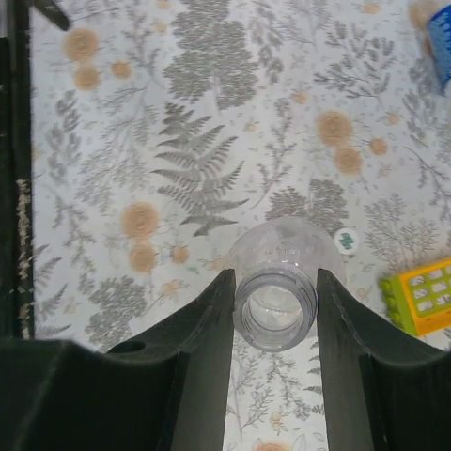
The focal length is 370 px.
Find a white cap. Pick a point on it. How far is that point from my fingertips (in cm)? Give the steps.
Where the fingertips would meet: pixel (277, 277), depth ~ 14.9 cm
White cap: pixel (347, 239), depth ~ 39.4 cm
Forward = object depth - fingertip depth = 39.4 - 14.9 = 24.5 cm
Right of the fingertips ~ 7.2 cm
Down from the fingertips ~ -0.9 cm
Distance = sqrt(forward**2 + right**2 + down**2) = sqrt(24.5**2 + 7.2**2 + (-0.9)**2) = 25.6 cm
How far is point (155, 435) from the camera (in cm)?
5.8
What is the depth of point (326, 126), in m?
0.419
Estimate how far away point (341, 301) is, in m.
0.106
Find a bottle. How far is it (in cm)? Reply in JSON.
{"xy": [294, 246], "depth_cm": 17.7}
